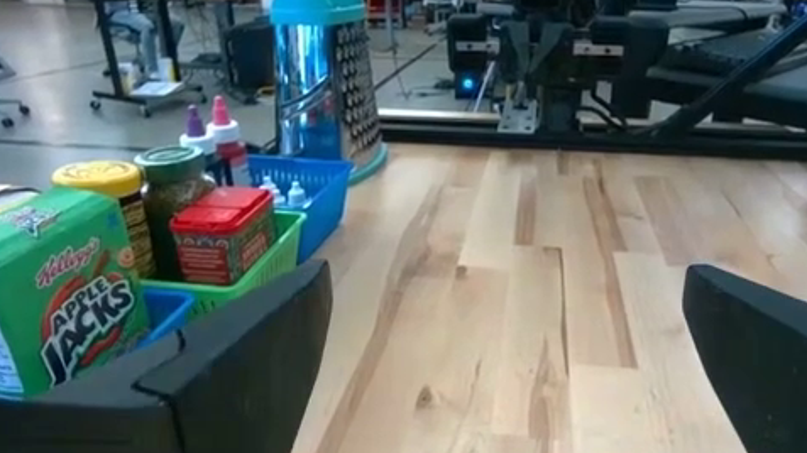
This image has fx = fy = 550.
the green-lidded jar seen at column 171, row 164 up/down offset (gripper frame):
down: 4.3 cm
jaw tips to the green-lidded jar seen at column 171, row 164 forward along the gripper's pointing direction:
21.7 cm
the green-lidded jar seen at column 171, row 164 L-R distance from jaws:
left: 18.5 cm
